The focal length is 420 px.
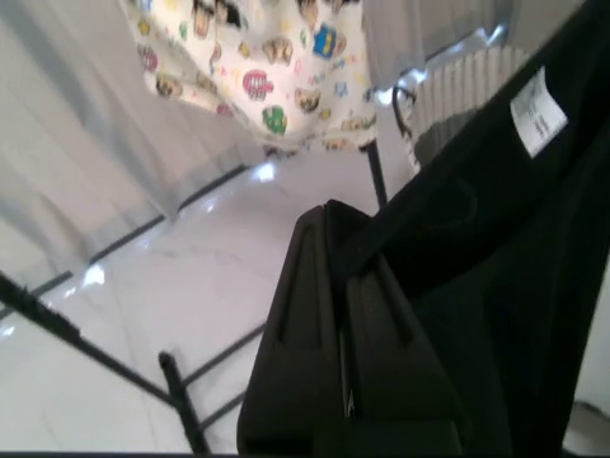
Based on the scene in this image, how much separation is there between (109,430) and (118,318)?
1.218 ft

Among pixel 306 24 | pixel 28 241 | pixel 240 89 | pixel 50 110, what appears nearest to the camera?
pixel 306 24

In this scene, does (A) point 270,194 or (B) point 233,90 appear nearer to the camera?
(B) point 233,90

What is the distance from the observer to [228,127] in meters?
1.57

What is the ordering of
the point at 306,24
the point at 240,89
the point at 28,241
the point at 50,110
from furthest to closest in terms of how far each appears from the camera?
the point at 28,241 > the point at 50,110 > the point at 240,89 > the point at 306,24

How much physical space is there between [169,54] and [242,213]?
0.86 m

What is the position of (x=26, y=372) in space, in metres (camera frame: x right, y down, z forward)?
(-0.927, 0.476, 1.327)

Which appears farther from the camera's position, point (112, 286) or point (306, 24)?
point (112, 286)

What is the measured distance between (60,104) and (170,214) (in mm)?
530

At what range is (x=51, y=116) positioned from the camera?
1.24 meters

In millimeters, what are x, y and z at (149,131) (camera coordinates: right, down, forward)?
(-555, -347, 1450)

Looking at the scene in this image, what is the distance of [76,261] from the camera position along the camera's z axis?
1.50m

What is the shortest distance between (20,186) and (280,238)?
0.87 metres

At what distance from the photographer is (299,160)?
5.381 ft

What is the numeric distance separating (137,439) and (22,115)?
1.00m

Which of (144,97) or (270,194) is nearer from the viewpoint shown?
(144,97)

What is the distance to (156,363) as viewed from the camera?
47.99 inches

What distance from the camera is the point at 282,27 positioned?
0.59 m

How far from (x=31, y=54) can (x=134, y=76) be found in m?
0.29

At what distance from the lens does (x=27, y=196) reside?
1.34m

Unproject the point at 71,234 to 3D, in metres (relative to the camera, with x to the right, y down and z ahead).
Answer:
(-0.855, 0.021, 1.477)

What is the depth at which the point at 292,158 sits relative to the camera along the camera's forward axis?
1.66m

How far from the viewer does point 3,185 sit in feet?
4.18
